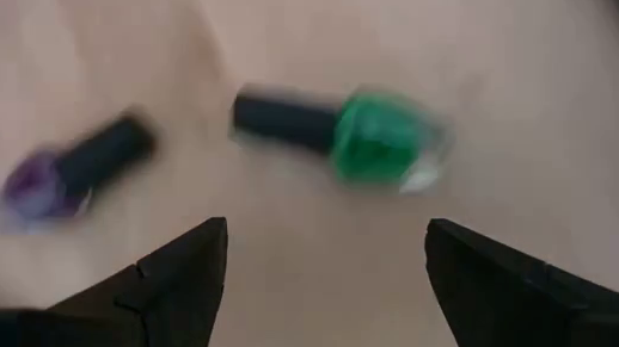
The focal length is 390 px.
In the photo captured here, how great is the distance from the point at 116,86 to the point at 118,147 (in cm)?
2.6

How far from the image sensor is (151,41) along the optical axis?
12.5 centimetres

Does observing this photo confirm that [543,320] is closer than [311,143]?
Yes

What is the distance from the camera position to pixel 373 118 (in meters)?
0.102

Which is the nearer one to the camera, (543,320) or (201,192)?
(543,320)

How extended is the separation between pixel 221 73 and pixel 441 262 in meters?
0.084

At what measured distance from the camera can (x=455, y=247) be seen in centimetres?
9.1

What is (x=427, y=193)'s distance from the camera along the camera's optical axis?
111 millimetres

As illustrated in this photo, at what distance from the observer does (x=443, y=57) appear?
111 mm

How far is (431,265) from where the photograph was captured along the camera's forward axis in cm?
10.3

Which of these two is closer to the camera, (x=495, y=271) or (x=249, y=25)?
(x=495, y=271)

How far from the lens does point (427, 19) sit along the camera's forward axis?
11.2 centimetres

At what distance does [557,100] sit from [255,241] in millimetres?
93

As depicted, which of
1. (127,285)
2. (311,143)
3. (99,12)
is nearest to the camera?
(127,285)

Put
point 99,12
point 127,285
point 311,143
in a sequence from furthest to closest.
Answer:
point 99,12 > point 311,143 > point 127,285

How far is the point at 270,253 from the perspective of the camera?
0.117 m

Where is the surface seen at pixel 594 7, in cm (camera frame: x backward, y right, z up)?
(-10.6, 7.6, 4.4)

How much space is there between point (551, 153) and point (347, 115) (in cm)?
5.6

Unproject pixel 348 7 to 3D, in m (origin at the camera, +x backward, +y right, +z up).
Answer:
(-0.116, 0.011, 0.050)

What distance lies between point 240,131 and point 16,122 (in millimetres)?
90

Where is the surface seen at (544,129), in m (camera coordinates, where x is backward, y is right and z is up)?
(-0.107, 0.063, 0.012)

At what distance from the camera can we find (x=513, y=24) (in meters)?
0.109

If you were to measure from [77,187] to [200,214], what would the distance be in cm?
3.8
